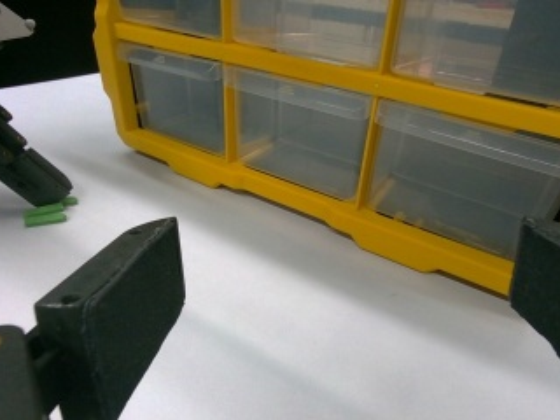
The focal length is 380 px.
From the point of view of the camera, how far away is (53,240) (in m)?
0.27

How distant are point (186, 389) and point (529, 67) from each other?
0.23 metres

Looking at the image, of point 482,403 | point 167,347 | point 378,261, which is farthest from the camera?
point 378,261

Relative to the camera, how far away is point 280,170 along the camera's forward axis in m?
0.31

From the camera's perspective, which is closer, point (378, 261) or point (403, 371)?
point (403, 371)

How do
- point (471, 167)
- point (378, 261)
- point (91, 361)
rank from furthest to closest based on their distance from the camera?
point (378, 261) > point (471, 167) > point (91, 361)

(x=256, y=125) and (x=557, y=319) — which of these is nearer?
(x=557, y=319)

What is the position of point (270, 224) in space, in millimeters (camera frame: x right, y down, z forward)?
(-7, 11, 295)

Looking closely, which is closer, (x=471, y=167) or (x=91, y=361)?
(x=91, y=361)

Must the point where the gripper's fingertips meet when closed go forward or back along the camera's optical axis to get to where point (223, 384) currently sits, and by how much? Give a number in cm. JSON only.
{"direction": "forward", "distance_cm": 7.1}

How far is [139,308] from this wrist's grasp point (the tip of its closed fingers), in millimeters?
59

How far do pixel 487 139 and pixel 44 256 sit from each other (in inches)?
10.94

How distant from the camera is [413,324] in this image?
0.696 ft

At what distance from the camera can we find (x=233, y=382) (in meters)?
0.18

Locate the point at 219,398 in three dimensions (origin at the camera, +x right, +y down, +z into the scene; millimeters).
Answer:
(-27, 86, 176)

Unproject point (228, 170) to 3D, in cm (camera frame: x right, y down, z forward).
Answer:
(-4.2, -3.3, 32.0)

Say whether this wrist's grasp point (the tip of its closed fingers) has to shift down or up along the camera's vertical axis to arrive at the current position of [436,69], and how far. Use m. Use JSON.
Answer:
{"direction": "up", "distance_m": 0.086}

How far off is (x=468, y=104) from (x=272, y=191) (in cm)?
15.9

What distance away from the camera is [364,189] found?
0.26m

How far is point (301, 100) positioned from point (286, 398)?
177 millimetres

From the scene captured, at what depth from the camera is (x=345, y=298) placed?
230mm

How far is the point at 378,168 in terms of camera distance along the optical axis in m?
0.25

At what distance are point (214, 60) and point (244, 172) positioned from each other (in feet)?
0.29

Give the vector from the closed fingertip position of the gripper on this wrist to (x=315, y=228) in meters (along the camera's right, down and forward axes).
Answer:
(0.009, 0.008, 0.180)

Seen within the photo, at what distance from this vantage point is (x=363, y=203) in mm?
271

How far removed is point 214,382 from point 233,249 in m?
0.10

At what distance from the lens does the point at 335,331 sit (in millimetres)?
208
